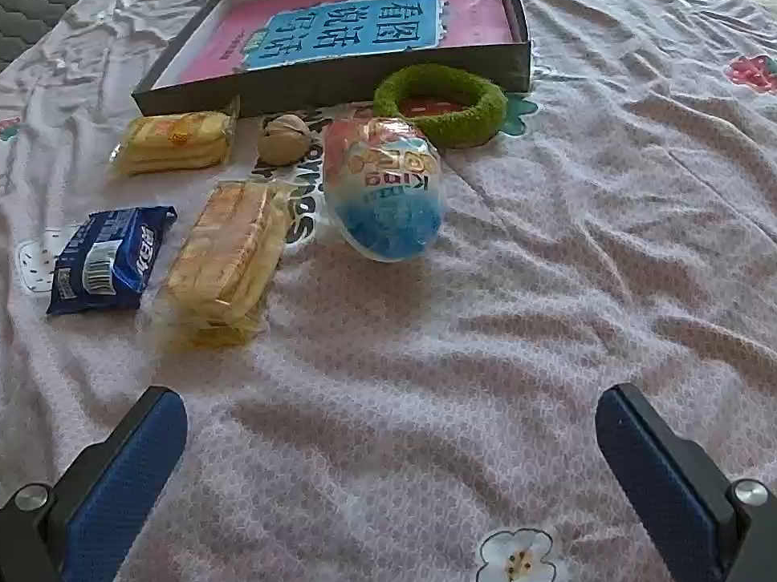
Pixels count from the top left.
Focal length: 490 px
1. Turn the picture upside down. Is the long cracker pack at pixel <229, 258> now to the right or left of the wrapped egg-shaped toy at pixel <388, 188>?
right
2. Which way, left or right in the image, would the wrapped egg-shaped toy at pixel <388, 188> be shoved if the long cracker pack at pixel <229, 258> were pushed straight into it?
right
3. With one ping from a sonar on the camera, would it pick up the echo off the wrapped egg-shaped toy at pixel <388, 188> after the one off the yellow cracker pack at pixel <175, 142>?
no
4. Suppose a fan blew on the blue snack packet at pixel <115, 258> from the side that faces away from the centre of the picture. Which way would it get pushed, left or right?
right
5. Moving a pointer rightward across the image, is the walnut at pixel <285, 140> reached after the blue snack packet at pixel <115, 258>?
yes
